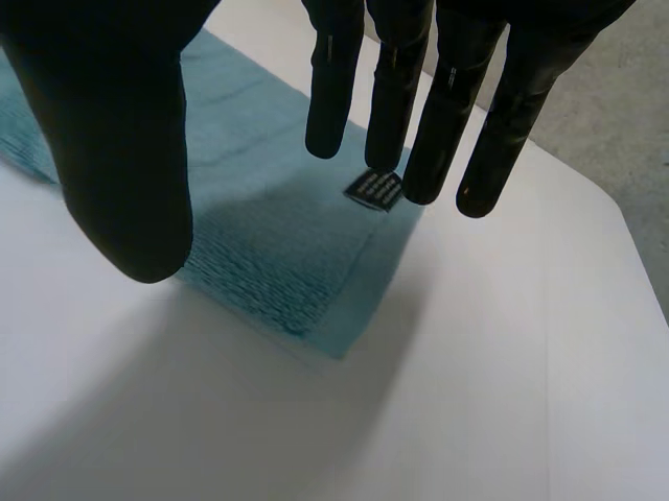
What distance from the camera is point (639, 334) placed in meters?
0.30

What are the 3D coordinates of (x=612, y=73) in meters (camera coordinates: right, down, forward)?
(0.352, -0.218, 0.511)

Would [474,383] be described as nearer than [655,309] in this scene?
Yes

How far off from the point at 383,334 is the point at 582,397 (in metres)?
0.12

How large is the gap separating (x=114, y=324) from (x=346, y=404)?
8.8 centimetres

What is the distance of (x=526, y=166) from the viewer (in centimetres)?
47.9

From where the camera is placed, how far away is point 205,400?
13.5 centimetres

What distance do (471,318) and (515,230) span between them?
14.0 centimetres

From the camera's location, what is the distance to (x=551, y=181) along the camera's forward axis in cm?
48.1

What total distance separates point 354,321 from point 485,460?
0.08m

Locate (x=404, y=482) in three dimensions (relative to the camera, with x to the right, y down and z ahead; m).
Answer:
(0.026, 0.083, 0.144)

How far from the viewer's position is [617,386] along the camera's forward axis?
240mm

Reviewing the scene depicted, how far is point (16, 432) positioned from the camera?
0.355ft

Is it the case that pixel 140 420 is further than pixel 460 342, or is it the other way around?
pixel 460 342

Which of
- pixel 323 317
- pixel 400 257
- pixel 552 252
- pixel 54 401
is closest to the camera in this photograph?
pixel 54 401

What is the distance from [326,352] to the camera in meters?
0.17

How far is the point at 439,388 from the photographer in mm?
180
